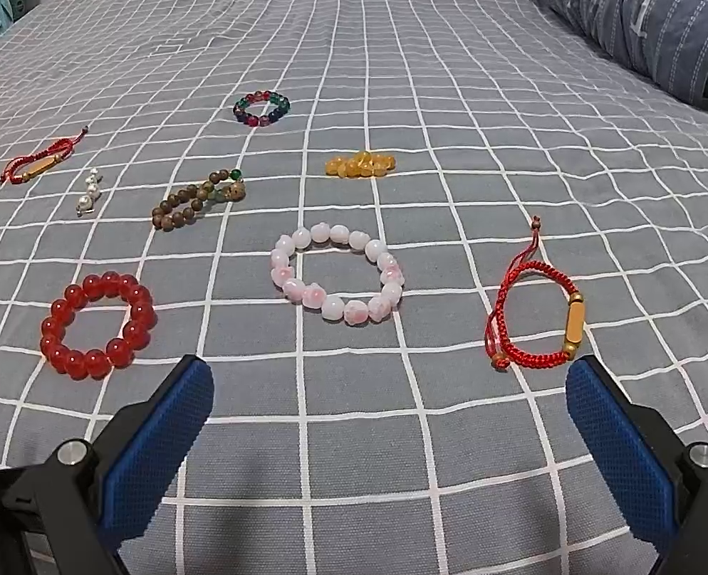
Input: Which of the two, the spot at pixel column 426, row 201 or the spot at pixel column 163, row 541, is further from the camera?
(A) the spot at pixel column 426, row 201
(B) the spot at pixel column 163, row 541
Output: (A) the spot at pixel column 426, row 201
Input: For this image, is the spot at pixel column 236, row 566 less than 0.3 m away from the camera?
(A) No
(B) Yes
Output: (B) Yes
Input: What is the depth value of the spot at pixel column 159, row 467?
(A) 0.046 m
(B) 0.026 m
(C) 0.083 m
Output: (C) 0.083 m
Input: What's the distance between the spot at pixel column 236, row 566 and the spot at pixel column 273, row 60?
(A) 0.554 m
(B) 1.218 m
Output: (A) 0.554 m
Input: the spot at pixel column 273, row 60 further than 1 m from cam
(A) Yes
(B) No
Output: (B) No
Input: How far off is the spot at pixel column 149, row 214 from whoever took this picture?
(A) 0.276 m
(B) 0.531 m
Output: (A) 0.276 m
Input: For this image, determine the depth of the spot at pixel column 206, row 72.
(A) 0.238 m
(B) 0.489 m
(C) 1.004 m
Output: (B) 0.489 m
